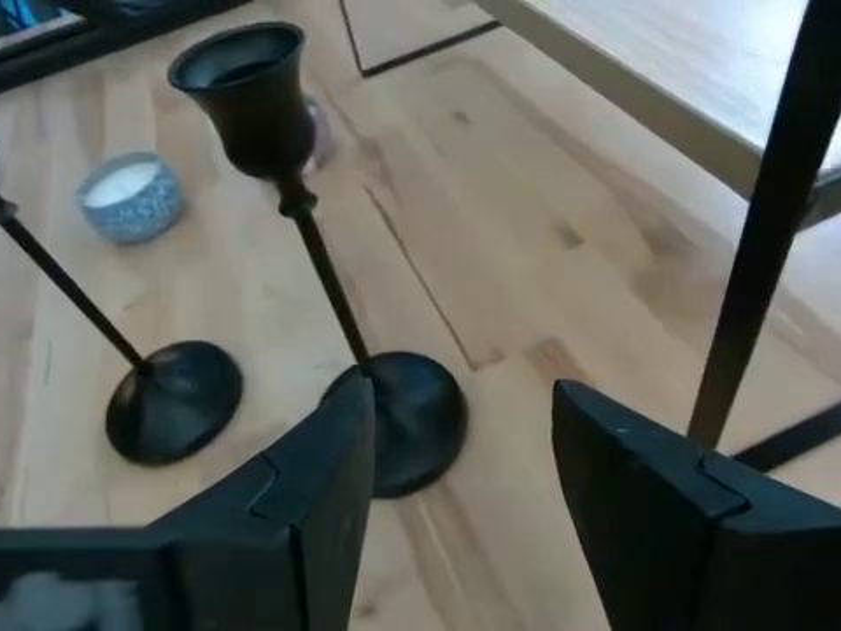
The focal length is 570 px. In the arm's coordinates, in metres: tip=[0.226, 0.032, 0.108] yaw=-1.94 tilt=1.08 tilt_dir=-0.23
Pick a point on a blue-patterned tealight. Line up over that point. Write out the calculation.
Blue-patterned tealight: at (130, 193)
Where the gripper would land: (534, 586)
Error right in the image ≈ -0.217 m
Error up in the image ≈ 0.231 m
Image right, in the arm's axes = (cos(yaw), sin(yaw)) = (cos(-1.94), sin(-1.94)) = (-0.361, -0.933)
Image up, in the arm's axes = (-sin(yaw), cos(yaw)) = (0.933, -0.361)
Move = error right · image right + error up · image up = -0.217 · (-0.361, -0.933) + 0.231 · (0.933, -0.361) = (0.294, 0.119) m
Target = tip + move = (0.226, 0.032) + (0.294, 0.119) = (0.520, 0.151) m
Distance to move = √(0.294² + 0.119²) = 0.317 m
Lined up before the move (within 0.02 m)? 0.317 ≥ 0.02, so no
